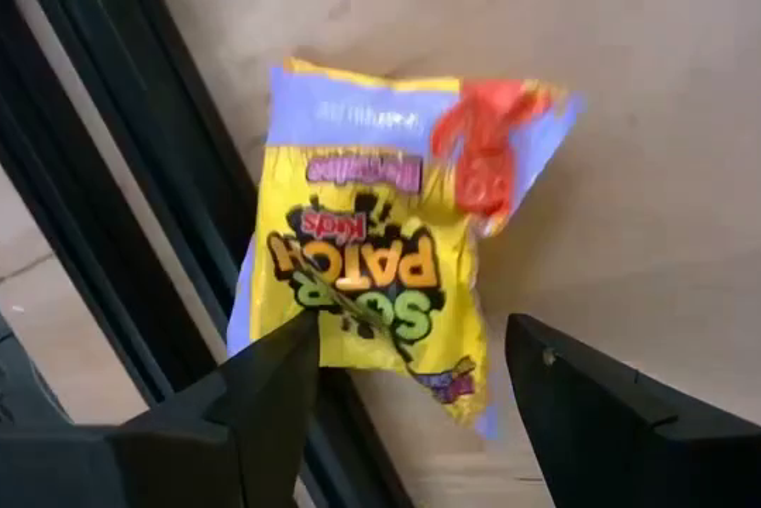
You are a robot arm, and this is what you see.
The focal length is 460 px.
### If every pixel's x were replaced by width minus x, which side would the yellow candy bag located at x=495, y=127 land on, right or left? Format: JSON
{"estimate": "left"}

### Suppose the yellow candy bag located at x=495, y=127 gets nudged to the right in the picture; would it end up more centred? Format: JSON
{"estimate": "no"}

